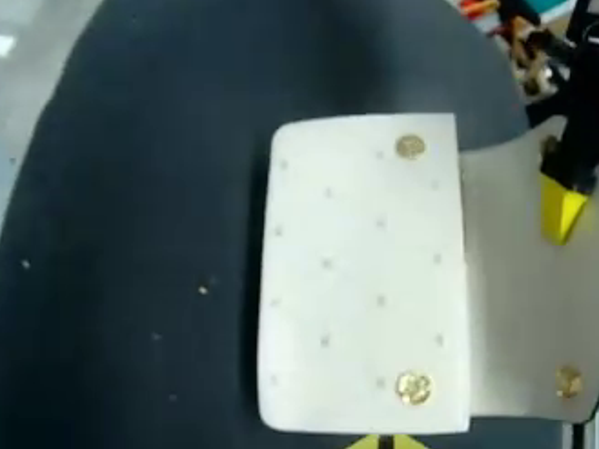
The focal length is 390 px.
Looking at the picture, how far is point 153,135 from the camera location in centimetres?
27.6

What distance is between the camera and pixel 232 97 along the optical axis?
32.1cm

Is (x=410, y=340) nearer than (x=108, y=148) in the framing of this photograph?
Yes

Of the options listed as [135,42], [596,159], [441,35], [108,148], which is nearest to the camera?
[596,159]

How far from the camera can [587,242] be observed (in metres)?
0.170

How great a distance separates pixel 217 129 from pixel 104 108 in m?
0.096

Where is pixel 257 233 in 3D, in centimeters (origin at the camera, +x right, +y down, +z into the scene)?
(-3.2, 0.6, 29.4)

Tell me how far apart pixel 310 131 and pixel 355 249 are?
0.093 m

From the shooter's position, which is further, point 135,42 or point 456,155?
point 135,42

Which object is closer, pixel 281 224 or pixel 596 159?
pixel 596 159

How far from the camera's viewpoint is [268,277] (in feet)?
0.799

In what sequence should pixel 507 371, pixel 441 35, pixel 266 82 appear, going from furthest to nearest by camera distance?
1. pixel 441 35
2. pixel 266 82
3. pixel 507 371

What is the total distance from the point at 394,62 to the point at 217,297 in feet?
1.208

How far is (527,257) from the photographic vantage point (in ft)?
0.681

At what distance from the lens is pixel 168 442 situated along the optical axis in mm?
211

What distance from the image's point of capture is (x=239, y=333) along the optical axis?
26.2 centimetres

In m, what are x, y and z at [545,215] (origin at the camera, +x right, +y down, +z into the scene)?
(0.140, -0.010, 0.191)

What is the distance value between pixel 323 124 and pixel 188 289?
0.145 metres

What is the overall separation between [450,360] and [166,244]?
0.647 ft

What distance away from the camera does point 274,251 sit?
0.248 m

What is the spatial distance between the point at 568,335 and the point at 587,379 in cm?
2.8

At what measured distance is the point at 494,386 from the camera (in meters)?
0.207

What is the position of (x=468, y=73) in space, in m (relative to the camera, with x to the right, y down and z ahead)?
(0.267, -0.266, 0.573)
